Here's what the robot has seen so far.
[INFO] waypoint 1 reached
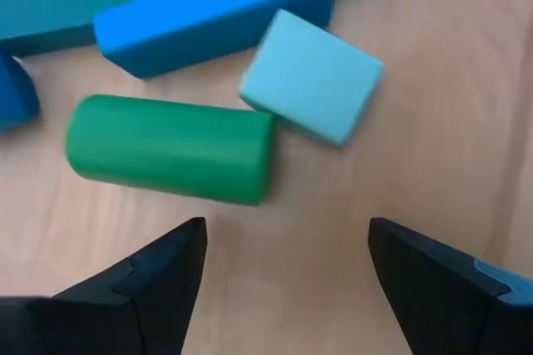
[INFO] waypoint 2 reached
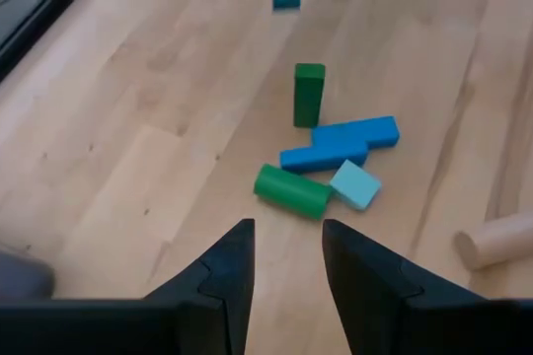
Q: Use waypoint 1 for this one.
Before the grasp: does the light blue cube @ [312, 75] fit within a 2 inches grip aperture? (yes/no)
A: yes
